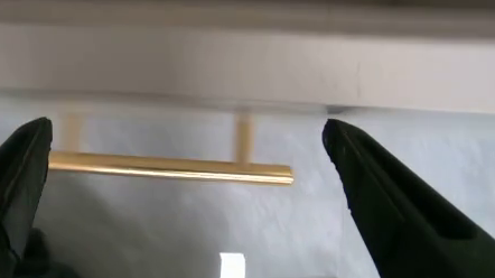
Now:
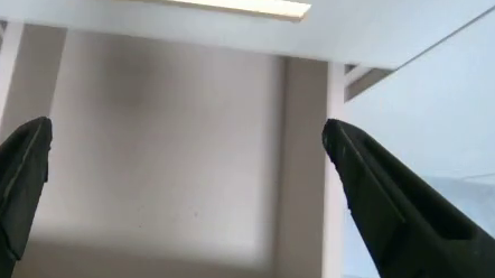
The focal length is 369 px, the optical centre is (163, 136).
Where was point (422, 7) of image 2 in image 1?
out of view
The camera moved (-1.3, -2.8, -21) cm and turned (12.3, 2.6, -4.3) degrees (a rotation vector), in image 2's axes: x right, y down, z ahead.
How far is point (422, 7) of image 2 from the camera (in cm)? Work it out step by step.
Same point in image 1: out of view, so can't triangulate
Depth by eye ≈ 23.8 cm
